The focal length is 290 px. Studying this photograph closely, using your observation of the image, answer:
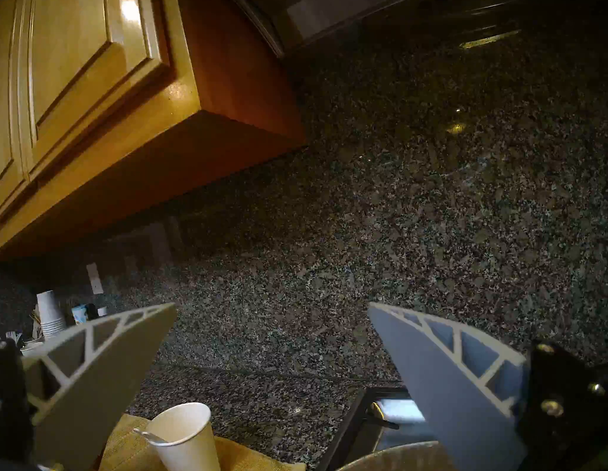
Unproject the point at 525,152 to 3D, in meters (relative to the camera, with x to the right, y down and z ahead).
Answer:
(0.322, -0.118, 0.390)

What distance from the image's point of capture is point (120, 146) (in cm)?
32.8

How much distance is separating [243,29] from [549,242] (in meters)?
0.544

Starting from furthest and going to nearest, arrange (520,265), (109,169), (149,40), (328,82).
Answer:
(328,82)
(520,265)
(109,169)
(149,40)

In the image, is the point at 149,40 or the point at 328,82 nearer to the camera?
the point at 149,40

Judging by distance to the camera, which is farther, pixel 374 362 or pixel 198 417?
pixel 374 362

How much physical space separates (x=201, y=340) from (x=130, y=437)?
285mm

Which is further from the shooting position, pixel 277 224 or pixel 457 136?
pixel 277 224

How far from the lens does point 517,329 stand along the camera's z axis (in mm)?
427

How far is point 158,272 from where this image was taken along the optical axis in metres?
0.742

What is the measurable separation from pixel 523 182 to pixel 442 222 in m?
0.129

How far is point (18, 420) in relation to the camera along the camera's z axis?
3.8cm

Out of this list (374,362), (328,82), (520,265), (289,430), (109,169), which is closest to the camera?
(109,169)

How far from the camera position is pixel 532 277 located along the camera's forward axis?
0.410 metres

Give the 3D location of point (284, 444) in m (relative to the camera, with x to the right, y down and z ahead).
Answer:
(-0.025, 0.321, 0.412)

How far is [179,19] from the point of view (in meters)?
0.263

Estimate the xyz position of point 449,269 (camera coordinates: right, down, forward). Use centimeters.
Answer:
(23.1, 5.4, 45.8)

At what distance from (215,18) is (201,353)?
0.729m

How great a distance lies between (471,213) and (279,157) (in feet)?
1.118

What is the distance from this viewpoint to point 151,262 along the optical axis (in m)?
0.749

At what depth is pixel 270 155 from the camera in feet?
1.719

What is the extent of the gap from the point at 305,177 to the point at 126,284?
26.49 inches

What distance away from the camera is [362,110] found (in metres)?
0.473
